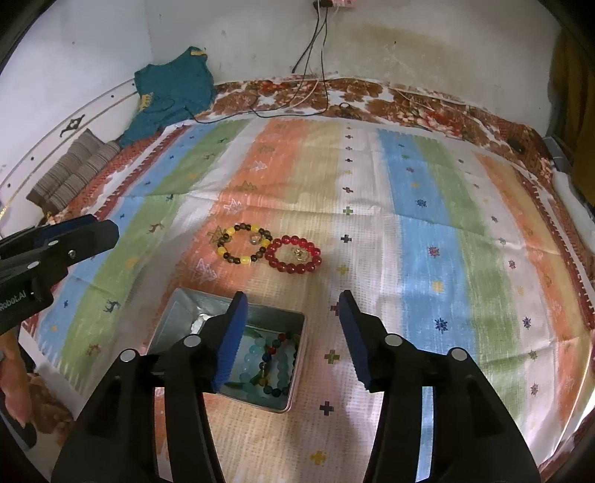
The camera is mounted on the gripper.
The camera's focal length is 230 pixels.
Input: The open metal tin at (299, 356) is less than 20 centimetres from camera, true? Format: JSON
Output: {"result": true}
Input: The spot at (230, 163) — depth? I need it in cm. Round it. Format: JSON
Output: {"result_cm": 47}
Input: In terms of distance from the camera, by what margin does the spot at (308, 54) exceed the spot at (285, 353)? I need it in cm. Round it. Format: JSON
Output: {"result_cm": 50}
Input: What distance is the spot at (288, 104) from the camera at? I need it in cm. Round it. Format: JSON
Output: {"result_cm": 70}
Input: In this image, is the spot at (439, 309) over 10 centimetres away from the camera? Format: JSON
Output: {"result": true}
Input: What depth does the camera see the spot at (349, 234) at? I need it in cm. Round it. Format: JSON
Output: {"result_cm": 33}
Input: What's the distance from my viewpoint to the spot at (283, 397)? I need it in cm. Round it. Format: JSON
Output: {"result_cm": 19}
